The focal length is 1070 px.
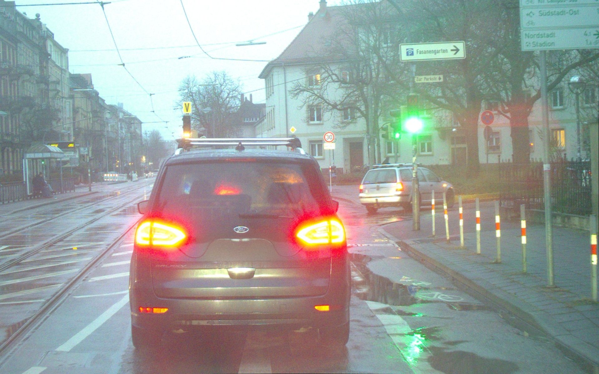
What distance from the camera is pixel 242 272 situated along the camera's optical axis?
801cm

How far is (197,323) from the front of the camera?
803cm

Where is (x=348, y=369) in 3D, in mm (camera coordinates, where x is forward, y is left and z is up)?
(8124, -387, -1411)

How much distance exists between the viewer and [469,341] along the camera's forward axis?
9616 mm

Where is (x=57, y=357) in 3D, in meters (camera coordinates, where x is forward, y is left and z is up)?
(8.32, 1.87, -1.35)

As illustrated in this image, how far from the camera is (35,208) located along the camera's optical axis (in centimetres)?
3604

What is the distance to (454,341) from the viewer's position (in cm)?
965

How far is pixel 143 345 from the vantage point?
809 centimetres

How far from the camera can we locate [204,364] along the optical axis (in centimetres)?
803

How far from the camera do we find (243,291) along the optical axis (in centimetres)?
801

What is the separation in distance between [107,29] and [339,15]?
14212 mm

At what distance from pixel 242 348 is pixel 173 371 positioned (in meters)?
0.57

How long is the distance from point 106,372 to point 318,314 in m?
1.66

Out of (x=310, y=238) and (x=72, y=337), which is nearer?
(x=310, y=238)

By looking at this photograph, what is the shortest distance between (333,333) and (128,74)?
96.6 ft

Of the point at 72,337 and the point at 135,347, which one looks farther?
the point at 72,337

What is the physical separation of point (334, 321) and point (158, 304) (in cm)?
134

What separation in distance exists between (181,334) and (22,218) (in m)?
29.1

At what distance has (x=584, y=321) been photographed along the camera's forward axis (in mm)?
10302

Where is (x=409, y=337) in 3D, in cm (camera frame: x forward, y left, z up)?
(984, -103, -141)
